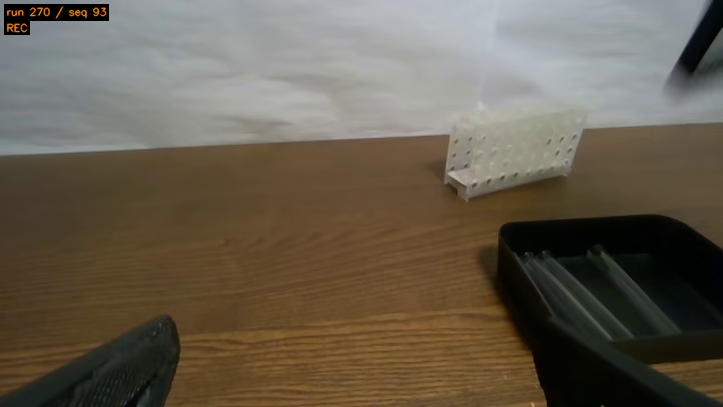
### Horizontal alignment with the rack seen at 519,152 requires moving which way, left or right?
Right.

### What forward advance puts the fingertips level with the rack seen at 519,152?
Around 36.3 cm.

